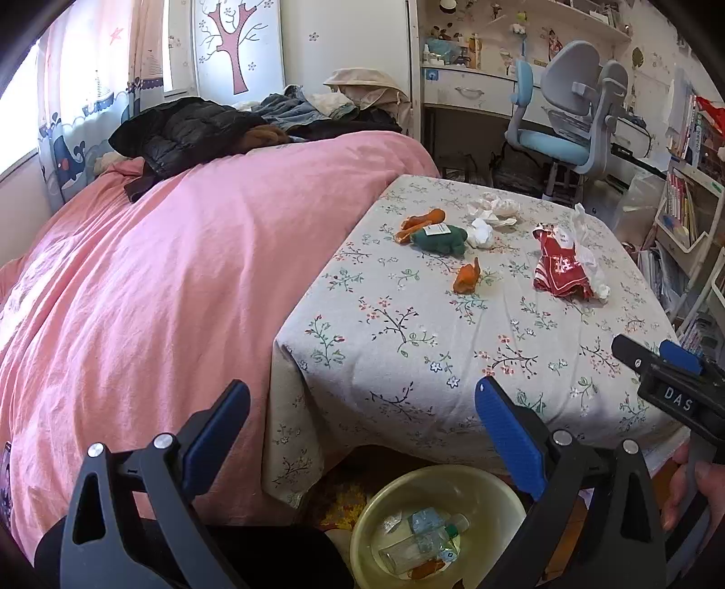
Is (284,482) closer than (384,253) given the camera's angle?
Yes

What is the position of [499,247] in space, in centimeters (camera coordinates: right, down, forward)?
(18.6, -7.7, 33.9)

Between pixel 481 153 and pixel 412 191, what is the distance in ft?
4.489

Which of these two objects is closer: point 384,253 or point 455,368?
point 455,368

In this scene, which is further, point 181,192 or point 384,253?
point 181,192

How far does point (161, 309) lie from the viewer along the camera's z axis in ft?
0.643

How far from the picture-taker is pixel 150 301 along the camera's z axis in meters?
0.200

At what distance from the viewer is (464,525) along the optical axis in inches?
13.32

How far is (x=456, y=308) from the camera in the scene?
0.252 metres

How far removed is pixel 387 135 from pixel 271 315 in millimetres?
687

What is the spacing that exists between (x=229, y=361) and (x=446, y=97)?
1292 millimetres

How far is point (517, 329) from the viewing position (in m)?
0.229

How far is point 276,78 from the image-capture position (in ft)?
3.220

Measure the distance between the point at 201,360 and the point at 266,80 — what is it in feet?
4.786

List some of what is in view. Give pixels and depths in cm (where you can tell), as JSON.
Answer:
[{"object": "pink cover", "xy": [159, 281], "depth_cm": 22.0}, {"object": "clear plastic bottle", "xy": [422, 539]}, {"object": "yellow basin", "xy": [435, 499], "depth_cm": 37.1}]

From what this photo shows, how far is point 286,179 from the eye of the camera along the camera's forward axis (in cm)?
40.9

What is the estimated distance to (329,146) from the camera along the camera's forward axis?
57.5cm

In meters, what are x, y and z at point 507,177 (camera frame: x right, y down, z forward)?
(0.816, -0.714, 1.297)
